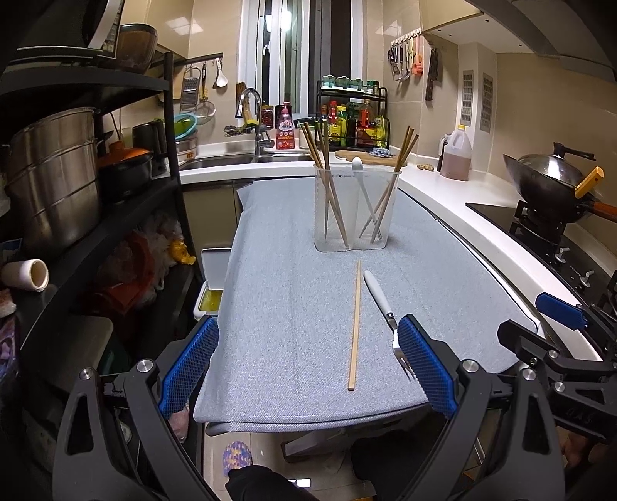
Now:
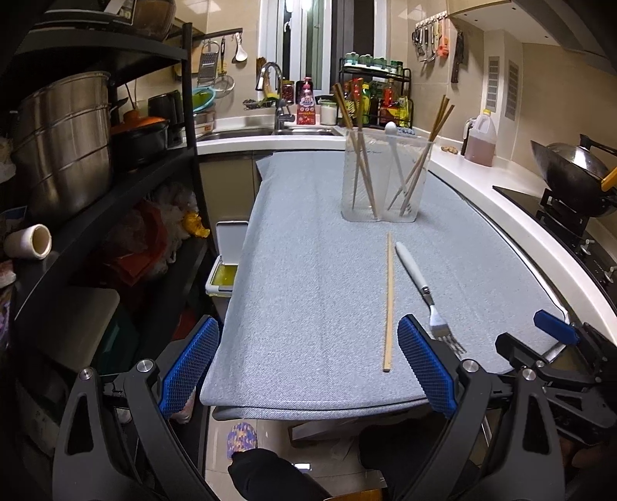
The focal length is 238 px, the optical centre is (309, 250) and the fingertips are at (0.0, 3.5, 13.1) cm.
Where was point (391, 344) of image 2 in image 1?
[355, 366]
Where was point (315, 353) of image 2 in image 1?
[288, 376]
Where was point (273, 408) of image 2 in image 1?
[254, 422]
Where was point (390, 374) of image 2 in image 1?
[354, 392]
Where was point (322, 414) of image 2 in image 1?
[295, 427]
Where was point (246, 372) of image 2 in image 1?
[230, 393]
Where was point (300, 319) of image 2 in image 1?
[275, 347]
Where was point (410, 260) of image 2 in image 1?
[377, 288]
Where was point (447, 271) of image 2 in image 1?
[413, 295]
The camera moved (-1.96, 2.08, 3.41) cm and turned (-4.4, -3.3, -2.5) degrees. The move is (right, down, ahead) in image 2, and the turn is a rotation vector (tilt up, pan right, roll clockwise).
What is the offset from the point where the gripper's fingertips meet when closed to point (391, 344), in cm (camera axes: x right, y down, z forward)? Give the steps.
In image 1: (355, 366)
Lens distortion: too large to triangulate
Depth by eye ~ 20.6 cm
Right of the camera ~ 7.9 cm
Down from the camera ~ 9.0 cm
Offset = (right, down, depth) - fingertips = (7.9, 9.0, 20.6) - (0.0, 3.5, 13.1) = (7.9, 5.5, 7.5) cm
Between the fingers? no
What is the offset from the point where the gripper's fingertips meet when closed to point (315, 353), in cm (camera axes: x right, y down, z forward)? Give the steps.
In image 1: (288, 376)
Lens distortion: too large to triangulate
Depth by eye ~ 19.9 cm
Right of the camera ~ 0.6 cm
Down from the camera ~ 9.2 cm
Offset = (right, down, depth) - fingertips = (0.6, 9.2, 19.9) - (0.0, 3.5, 13.1) = (0.6, 5.7, 6.8) cm
Between the fingers? no
